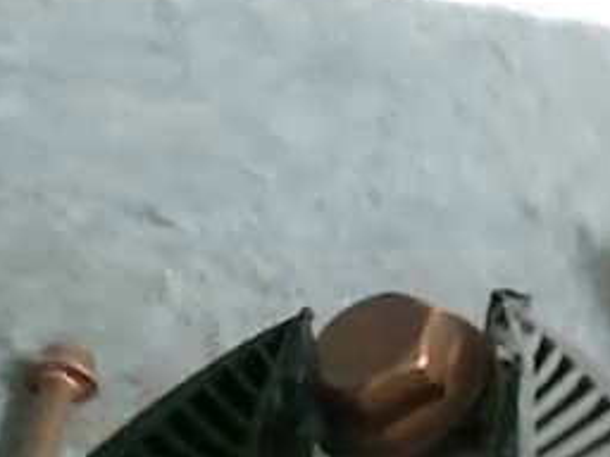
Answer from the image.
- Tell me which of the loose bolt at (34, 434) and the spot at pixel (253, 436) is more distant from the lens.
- The loose bolt at (34, 434).
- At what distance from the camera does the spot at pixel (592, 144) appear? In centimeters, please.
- ~50.4 cm.
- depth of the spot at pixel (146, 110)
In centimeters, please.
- ~40.4 cm.
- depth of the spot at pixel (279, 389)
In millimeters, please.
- ~121 mm.
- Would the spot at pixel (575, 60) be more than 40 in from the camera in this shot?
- No.
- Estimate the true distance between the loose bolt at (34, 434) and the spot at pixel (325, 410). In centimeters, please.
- ~17.4 cm.
